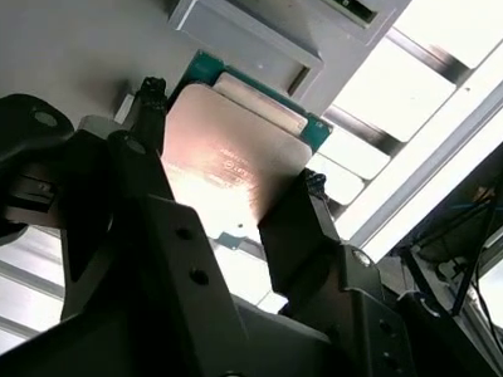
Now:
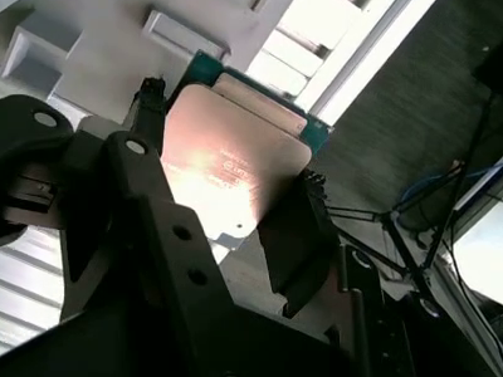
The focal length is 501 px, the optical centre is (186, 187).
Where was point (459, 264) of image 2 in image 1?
[485, 300]
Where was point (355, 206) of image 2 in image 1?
hidden
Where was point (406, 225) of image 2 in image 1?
[426, 256]
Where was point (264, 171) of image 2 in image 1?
moved
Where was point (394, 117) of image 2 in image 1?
hidden
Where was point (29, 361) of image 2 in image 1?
on the gripper
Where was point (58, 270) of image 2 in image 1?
out of view
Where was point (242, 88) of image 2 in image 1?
moved
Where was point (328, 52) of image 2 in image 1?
[399, 146]
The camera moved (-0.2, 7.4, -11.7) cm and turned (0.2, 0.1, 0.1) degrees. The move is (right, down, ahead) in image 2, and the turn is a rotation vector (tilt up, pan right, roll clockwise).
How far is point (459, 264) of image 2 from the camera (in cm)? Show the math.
Match in image 1: (485, 300)
Lens distortion: small
Corrected for the turn = (485, 300) rotated by (-0.2, -0.1, -0.1) degrees = (484, 301)
Parallax in y = 301 - 264 = 37 px
Pixels from centre = 301 - 187 = 114 px
Depth = (focal length * move down - pixels from centre * move ahead) / parallax = (501 * 7.4 - 114 * (-11.7)) / 37 = (3707.4 - (-1333.8)) / 37 = 5041.2 / 37 = 136.2 cm
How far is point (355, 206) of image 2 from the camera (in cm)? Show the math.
Match in image 1: hidden, so can't triangulate
Estimated depth: about 142.4 cm
